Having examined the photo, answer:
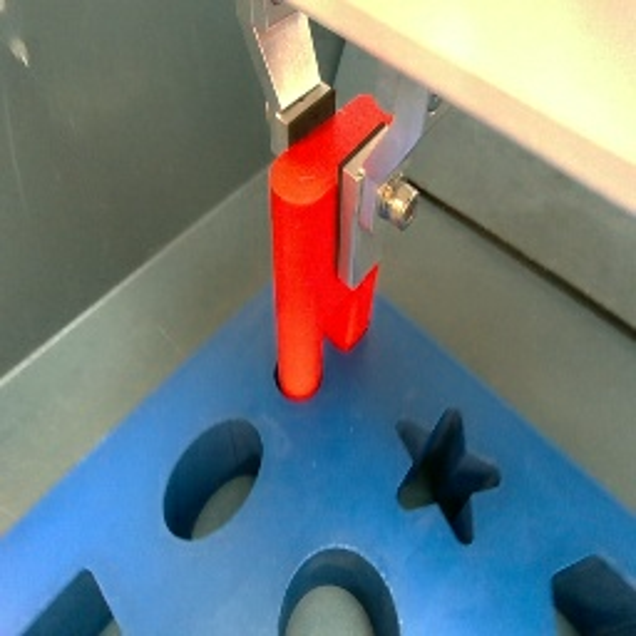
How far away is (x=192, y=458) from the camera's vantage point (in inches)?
6.72

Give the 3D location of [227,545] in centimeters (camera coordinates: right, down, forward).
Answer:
(-3.2, 6.5, 14.7)

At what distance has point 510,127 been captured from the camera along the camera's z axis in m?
0.067

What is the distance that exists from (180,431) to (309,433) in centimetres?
5.6

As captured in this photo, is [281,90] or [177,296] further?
[177,296]

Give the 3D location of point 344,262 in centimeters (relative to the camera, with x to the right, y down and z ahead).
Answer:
(1.1, -1.4, 13.3)

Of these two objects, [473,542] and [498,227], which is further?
[498,227]

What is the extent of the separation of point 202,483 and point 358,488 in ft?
0.251

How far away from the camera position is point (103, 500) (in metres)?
0.153

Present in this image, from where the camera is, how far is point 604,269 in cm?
26.8

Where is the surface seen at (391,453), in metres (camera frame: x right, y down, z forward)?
(0.035, 0.044, 0.167)

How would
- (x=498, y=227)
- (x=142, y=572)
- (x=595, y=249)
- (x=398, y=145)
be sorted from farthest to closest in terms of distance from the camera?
(x=498, y=227) → (x=595, y=249) → (x=142, y=572) → (x=398, y=145)

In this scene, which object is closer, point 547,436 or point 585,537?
point 585,537

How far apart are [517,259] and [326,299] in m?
0.219

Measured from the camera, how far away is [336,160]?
12.3 cm

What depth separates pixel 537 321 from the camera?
27.1 centimetres

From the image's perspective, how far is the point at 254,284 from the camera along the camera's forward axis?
0.914ft

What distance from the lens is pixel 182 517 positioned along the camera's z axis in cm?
17.7

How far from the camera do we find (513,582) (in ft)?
0.472

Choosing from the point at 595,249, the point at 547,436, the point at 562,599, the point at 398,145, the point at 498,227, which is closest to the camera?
the point at 398,145

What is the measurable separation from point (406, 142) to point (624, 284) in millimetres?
248

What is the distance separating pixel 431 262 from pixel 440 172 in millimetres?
66
